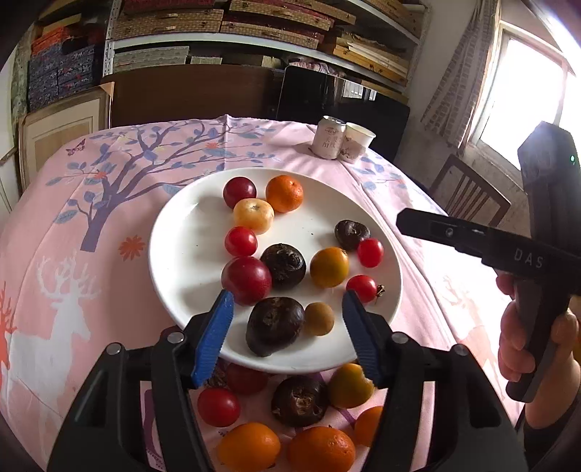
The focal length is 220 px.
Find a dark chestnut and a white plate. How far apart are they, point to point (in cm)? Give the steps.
Dark chestnut: pixel (274, 325), depth ~ 14.0 cm
White plate: pixel (189, 247), depth ~ 20.8 cm
Offset across the image ~ 10.2 cm
Depth offset = 20.8 - 14.0 = 6.8 cm
Total distance = sqrt(offset across the image**2 + depth offset**2) = sqrt(10.2**2 + 6.8**2) = 12.3 cm
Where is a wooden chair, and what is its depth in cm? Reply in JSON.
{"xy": [468, 192], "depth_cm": 69.7}
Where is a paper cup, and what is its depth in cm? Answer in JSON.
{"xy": [358, 142], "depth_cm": 45.4}
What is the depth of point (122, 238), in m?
0.202
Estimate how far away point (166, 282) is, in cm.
15.6
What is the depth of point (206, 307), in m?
0.170
